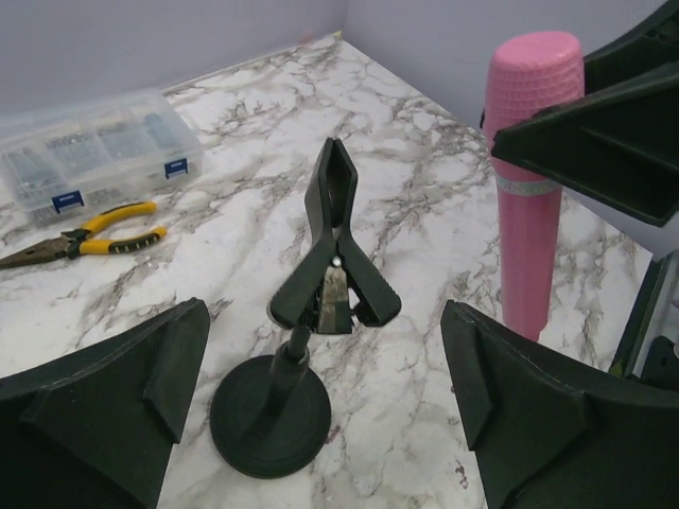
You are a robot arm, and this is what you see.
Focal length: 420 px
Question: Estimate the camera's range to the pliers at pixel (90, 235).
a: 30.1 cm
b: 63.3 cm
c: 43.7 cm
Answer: c

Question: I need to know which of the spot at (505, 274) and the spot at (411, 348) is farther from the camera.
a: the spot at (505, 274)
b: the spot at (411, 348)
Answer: b

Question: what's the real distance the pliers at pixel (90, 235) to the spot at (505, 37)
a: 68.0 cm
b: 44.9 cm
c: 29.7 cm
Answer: a

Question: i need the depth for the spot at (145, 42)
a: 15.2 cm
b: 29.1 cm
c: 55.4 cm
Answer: c

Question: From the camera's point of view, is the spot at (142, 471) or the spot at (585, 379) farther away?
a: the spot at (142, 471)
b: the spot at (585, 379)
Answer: a

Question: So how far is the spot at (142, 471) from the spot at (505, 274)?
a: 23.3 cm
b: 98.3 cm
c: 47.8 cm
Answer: a

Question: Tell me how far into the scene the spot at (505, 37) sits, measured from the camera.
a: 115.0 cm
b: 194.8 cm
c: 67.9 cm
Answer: c

